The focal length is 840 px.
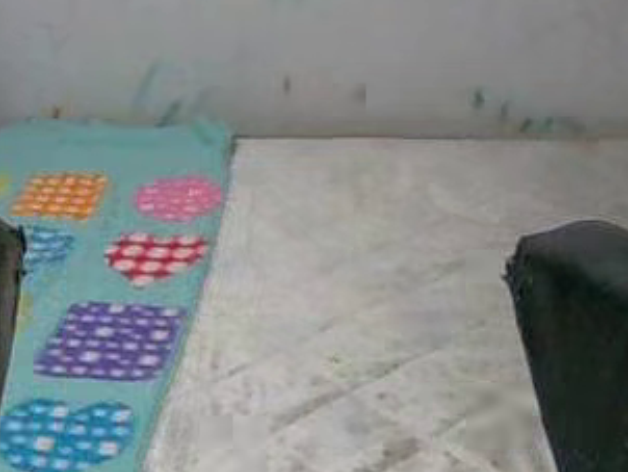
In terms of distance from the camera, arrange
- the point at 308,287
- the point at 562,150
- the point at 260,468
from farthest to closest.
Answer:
the point at 562,150, the point at 308,287, the point at 260,468

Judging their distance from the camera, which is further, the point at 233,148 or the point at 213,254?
the point at 233,148

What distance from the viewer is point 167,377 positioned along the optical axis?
789 mm

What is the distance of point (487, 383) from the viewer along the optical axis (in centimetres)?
79.1

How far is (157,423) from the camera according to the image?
0.735 meters

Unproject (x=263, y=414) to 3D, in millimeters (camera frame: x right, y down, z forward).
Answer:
(-46, 156, 747)

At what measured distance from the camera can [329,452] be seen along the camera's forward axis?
27.86 inches

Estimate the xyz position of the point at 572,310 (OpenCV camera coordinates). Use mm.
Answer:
(27, 8, 94)

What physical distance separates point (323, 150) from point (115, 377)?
0.601 metres

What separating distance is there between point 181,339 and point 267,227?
0.256 meters

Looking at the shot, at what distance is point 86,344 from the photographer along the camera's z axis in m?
0.833

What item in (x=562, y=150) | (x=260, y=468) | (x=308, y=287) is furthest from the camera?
(x=562, y=150)

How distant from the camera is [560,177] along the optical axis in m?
1.197

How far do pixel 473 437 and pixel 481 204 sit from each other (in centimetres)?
45.2

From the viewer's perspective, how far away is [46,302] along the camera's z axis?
0.897m

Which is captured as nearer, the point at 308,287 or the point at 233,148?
the point at 308,287

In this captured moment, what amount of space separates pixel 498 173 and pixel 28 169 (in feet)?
2.175

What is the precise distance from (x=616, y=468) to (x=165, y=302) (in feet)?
2.759

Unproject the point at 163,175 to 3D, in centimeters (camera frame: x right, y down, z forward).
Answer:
(-21.3, -8.4, 118.8)

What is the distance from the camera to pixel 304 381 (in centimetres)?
79.0

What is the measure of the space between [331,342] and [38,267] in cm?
36.1

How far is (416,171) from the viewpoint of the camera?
4.013 feet
